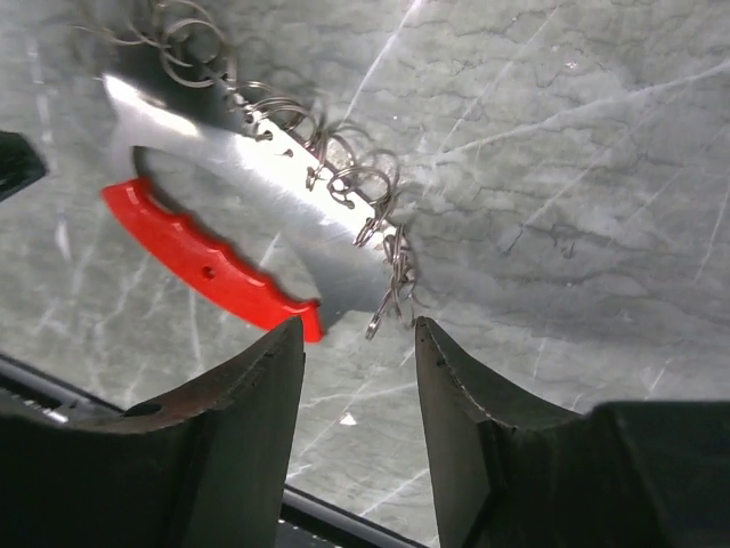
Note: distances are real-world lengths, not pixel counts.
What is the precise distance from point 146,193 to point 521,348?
176mm

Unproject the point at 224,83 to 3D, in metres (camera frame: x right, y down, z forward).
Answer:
(-0.057, -0.072, 0.170)

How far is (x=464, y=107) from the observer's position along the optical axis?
0.148 metres

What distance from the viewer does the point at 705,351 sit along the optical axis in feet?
0.517

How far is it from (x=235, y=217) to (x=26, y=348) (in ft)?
0.695

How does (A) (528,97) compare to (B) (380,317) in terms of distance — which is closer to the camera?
(A) (528,97)

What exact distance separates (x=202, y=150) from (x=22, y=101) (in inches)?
3.80

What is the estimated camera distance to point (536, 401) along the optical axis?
0.080 m

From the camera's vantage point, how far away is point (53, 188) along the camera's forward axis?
0.731ft

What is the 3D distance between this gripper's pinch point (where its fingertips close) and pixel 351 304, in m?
0.047

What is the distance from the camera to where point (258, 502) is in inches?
3.67

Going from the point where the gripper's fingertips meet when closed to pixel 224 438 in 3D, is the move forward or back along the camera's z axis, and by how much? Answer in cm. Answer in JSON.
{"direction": "back", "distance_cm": 7.7}

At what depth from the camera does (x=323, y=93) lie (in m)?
0.160

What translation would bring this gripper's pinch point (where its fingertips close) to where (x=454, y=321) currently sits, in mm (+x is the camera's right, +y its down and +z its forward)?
(38, 2, 35)

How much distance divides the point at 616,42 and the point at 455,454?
0.123 metres

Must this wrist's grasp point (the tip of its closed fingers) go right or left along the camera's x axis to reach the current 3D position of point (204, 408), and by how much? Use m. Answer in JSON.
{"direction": "left", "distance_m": 0.023}

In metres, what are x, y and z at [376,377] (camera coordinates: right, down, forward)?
(0.002, 0.049, 0.210)

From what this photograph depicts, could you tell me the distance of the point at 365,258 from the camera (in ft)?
0.604

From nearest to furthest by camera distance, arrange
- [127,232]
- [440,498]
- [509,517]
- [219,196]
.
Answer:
[509,517] < [440,498] < [219,196] < [127,232]

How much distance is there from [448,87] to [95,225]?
18.7cm

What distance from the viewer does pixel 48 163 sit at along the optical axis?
21.6cm

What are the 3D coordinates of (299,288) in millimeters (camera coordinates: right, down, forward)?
(-33, 7, 201)

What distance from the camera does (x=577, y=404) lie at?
18.3cm

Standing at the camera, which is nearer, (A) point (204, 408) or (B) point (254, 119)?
(A) point (204, 408)

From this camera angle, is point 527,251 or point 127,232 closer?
point 527,251

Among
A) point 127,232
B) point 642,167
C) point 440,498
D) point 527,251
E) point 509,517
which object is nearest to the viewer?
point 509,517

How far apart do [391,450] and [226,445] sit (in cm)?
17.0
